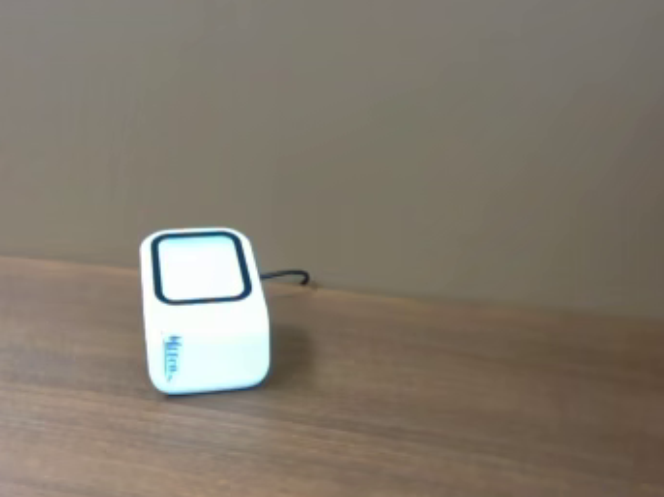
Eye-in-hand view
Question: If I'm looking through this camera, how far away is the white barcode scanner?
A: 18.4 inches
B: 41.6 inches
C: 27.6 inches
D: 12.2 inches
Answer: A

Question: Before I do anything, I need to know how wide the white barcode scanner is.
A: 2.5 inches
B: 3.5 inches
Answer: B

